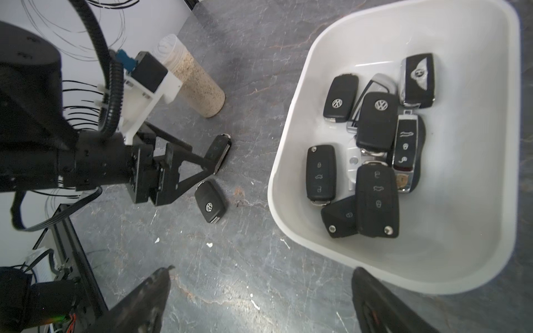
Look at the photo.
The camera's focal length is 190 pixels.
### Which is nearer the fingertip pads, the sandy tumbler near column 193, row 80 or the white storage box near column 291, row 130?
[A] the sandy tumbler [B] the white storage box
B

